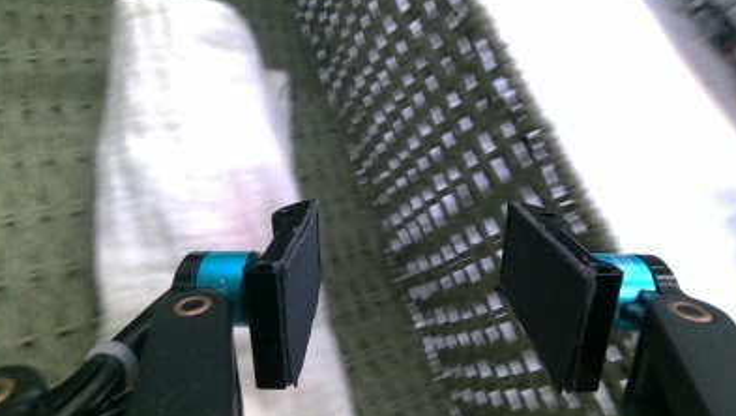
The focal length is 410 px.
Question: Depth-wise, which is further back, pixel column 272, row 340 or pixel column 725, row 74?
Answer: pixel column 725, row 74

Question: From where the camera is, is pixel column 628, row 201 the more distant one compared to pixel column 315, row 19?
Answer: yes

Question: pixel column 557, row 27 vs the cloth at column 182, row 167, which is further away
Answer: pixel column 557, row 27

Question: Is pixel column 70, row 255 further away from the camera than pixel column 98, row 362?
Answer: yes

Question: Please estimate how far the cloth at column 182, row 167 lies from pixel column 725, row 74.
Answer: around 329.5 centimeters

